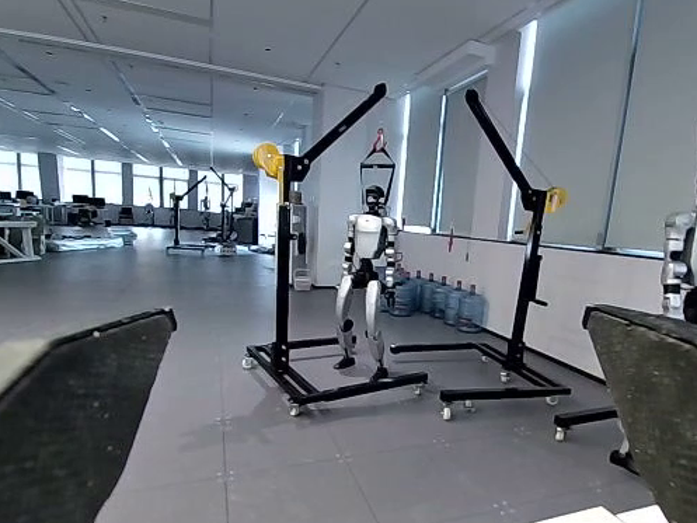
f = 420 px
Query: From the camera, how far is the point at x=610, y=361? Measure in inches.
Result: About 3.2 in
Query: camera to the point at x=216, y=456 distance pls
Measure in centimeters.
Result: About 185.3 cm
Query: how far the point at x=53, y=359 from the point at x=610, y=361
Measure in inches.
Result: About 3.8 in
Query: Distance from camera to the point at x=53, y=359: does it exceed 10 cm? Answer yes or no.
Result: No
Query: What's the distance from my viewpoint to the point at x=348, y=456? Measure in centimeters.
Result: About 188.3 cm
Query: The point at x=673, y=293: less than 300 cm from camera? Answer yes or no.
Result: Yes
